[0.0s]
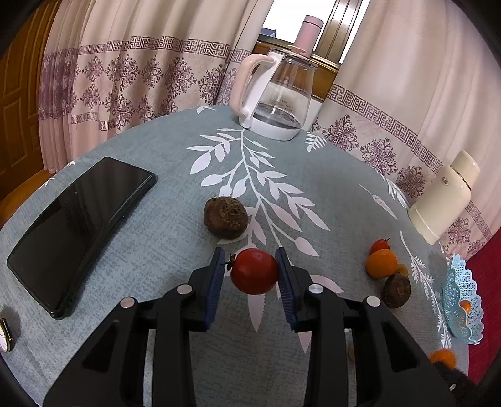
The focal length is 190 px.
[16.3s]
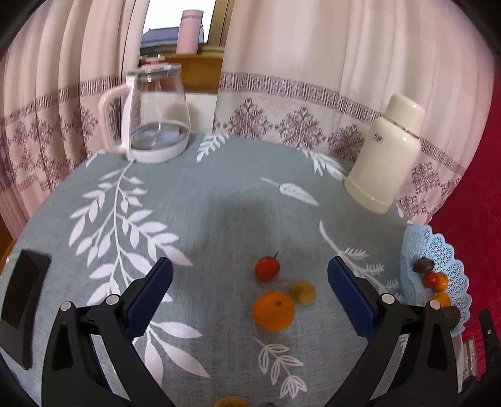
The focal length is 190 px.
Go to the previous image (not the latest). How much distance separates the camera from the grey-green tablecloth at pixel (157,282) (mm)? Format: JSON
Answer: {"result_mm": 115}
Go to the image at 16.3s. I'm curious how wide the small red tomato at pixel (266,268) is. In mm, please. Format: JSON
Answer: {"result_mm": 30}
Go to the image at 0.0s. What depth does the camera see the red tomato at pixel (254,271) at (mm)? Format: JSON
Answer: {"result_mm": 103}
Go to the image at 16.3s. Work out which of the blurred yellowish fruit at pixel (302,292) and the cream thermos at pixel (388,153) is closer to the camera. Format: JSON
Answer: {"result": "blurred yellowish fruit"}
